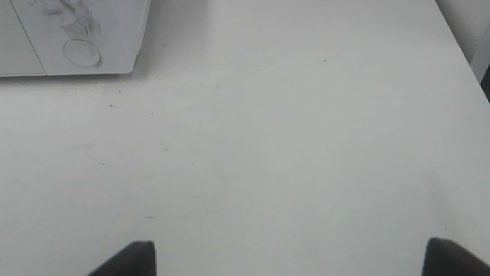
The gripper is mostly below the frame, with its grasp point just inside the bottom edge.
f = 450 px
Query: find the forward offset of the round button at (x=81, y=52) from the fingertips along the gripper's pointing direction
Use a full sentence.
Result: Depth-wise, along the approach, the round button at (x=81, y=52) lies in front of the fingers by 0.390 m.
Query: if the hand moves 0.2 m straight ahead, does it still fall short of the microwave at (x=75, y=9)
(Y/N)
Result: Y.
Query: You're trying to reach the round button at (x=81, y=52). Move left or right? Use a full sentence.
Result: Measured against the claw, the round button at (x=81, y=52) lies left.
Query: The microwave at (x=75, y=9) — how much sideways and how much up or down to line up? Use a full sentence.
Result: You point straight at the microwave at (x=75, y=9) after moving 0.192 m left and 0.047 m up.
